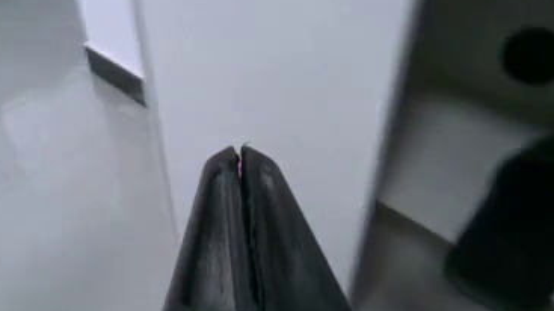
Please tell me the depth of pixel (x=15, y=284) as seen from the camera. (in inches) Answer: Around 29.8 in.
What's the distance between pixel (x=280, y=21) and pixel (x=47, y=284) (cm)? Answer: Around 61.2 cm.
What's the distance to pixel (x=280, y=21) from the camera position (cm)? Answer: Around 41.3 cm.
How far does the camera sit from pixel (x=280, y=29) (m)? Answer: Around 0.418 m.
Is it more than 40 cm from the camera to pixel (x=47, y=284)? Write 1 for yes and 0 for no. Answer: 1
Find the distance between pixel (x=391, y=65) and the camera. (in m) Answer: Around 0.380 m.
